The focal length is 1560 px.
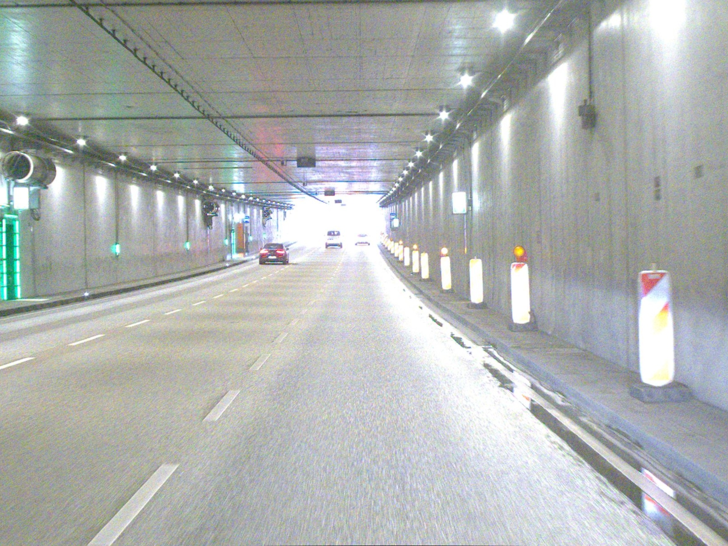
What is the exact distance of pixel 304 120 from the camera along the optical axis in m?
44.0

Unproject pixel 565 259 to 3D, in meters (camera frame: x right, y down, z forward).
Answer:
(3.19, -0.22, 24.67)

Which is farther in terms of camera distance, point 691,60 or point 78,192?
point 78,192

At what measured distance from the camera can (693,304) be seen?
14.8m

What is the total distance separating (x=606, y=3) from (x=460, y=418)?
686 cm

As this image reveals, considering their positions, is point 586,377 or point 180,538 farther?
point 586,377

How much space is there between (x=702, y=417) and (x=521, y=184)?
1894 centimetres

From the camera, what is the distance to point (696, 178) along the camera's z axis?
1465 centimetres

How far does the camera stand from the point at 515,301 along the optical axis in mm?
33251

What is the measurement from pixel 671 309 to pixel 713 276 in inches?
23.0

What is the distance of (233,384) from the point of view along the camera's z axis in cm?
1792

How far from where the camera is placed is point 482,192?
144ft

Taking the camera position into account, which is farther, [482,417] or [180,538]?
[482,417]

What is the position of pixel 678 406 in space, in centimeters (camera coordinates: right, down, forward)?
(285, 121, 1412)

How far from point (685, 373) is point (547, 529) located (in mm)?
6628

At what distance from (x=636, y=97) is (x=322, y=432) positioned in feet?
21.9

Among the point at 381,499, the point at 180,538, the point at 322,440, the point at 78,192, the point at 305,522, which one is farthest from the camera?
the point at 78,192

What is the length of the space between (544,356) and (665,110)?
604 cm

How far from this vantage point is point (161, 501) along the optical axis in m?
9.57

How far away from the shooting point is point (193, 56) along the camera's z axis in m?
29.1

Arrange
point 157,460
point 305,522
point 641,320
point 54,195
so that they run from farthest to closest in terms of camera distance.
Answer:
point 54,195 > point 641,320 > point 157,460 > point 305,522

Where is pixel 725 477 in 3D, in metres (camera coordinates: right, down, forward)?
(2.31, 1.30, 9.92)

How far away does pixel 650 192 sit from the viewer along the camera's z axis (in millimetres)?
17185
